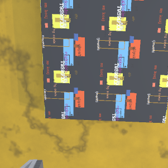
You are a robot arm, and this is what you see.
### In this picture, how far from the camera is the box at (108, 48)? No need to be exact.
37 cm

### how far away is the point at (144, 24) from the camera in this shot
No need to be exact.
35 cm

### I'd like to know the distance between the point at (136, 63) and the box at (108, 48). No need to be exact.
5 cm

### The point at (57, 106) is how far from the camera? No need to be exact.
40 cm

### Along the viewing direction, how far away is the point at (71, 16)? No need to be exact.
36 cm

### Quick one: depth of the point at (13, 49)? No need to be exact.
41 cm

